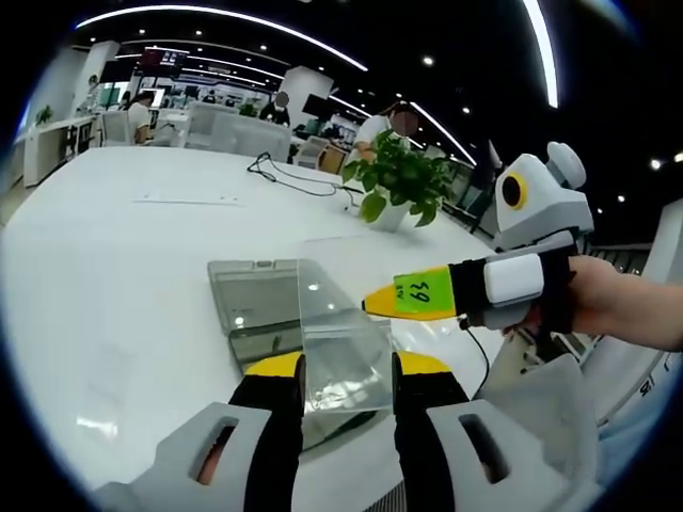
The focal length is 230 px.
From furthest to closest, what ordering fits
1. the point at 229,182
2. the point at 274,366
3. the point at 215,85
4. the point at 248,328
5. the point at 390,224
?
the point at 215,85, the point at 390,224, the point at 229,182, the point at 248,328, the point at 274,366

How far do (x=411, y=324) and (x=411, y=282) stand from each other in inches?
10.78

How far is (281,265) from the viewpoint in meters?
0.30

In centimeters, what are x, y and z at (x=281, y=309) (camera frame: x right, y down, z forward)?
(-7.3, 6.1, 23.6)

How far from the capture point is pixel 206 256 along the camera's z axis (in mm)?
289

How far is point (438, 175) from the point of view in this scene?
61.1 cm

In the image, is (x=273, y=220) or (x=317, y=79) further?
(x=317, y=79)

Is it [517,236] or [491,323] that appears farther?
[517,236]

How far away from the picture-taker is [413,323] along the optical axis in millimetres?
354

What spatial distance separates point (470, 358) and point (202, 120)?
1.97 meters

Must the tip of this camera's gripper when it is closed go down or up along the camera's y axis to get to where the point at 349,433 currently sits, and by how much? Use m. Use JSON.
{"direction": "down", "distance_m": 0.111}

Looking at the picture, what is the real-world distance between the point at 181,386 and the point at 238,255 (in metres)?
0.23

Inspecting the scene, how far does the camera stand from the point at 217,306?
197mm

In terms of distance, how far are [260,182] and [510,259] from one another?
71.1cm

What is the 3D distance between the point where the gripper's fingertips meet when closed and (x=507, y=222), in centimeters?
14.8

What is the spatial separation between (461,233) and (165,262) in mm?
1608

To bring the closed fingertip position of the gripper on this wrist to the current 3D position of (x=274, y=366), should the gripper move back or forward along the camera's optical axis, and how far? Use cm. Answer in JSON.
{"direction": "back", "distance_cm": 2.8}

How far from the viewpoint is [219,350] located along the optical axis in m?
0.18

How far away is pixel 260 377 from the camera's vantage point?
77mm

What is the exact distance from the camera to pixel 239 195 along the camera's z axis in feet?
1.69

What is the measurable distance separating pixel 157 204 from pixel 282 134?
2.997 ft

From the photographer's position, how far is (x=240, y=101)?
14.398 ft

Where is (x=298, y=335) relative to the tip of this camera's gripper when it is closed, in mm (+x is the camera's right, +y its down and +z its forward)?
(-55, 27, 108)

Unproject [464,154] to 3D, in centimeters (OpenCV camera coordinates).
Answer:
(286.4, -244.4, 455.3)

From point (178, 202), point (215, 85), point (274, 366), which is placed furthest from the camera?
point (215, 85)

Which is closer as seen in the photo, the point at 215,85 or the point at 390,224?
the point at 390,224

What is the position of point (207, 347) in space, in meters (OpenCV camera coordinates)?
(-0.141, 0.094, 0.181)
